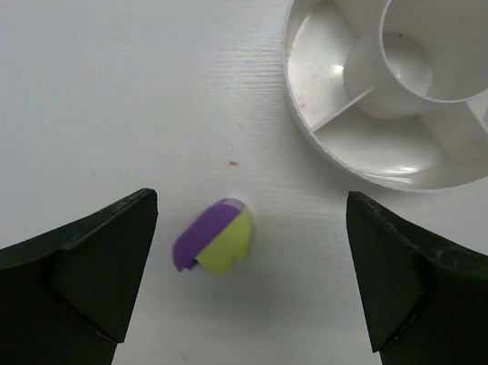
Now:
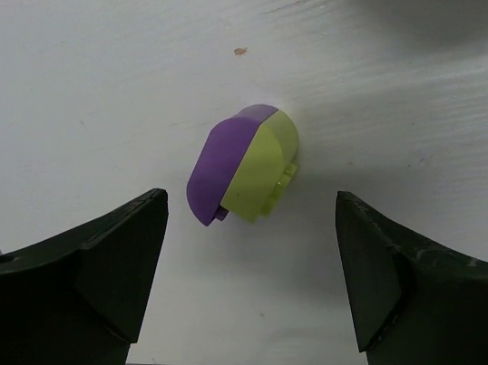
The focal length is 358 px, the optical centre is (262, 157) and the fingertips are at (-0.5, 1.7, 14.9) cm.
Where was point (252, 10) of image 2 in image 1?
[248, 142]
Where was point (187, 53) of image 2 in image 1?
[197, 153]
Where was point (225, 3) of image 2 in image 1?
[233, 133]
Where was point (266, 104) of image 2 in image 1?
[240, 200]
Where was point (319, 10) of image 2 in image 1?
[286, 156]
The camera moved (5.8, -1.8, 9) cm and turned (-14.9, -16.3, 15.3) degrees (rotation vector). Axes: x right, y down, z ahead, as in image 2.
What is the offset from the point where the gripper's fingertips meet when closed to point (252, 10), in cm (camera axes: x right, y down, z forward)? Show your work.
Same point in image 1: (248, 142)
Lens distortion: small
Without the rotation = (248, 142) rotated by (14.9, 16.3, -15.3) degrees = (336, 34)
Parallax in x = 336 − 252 = 84 px
Pixels from centre = 336 − 262 = 74 px
Depth = (focal length × move right − pixels from centre × move ahead) / parallax = (358 × 5.8 − 74 × 9) / 84 = (2076.4 − 666) / 84 = 1410.4 / 84 = 16.8 cm
Right of the camera = (x − centre x) × depth / focal length = (252 − 262) × 16.8 / 358 = -0.5 cm
Down from the camera = (y − centre y) × depth / focal length = (10 − 157) × 16.8 / 358 = -6.9 cm
From the fingertips = (right, down, depth) − fingertips = (-0.5, -6.9, 16.8) − (-0.5, 1.7, 14.9) = (0.0, -8.6, 1.9) cm
Between the fingers? no
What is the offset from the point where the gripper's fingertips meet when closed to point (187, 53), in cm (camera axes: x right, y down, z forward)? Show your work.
Same point in image 1: (197, 153)
Lens distortion: small
Without the rotation = (197, 153) rotated by (14.9, 16.3, -15.3) degrees = (287, 63)
Parallax in x = 287 − 187 = 100 px
Pixels from centre = 287 − 262 = 25 px
Depth = (focal length × move right − pixels from centre × move ahead) / parallax = (358 × 5.8 − 25 × 9) / 100 = (2076.4 − 225) / 100 = 1851.4 / 100 = 18.5 cm
Right of the camera = (x − centre x) × depth / focal length = (187 − 262) × 18.5 / 358 = -3.9 cm
Down from the camera = (y − centre y) × depth / focal length = (53 − 157) × 18.5 / 358 = -5.4 cm
From the fingertips = (right, down, depth) − fingertips = (-3.9, -5.4, 18.5) − (-0.5, 1.7, 14.9) = (-3.4, -7.1, 3.6) cm
Between the fingers? no
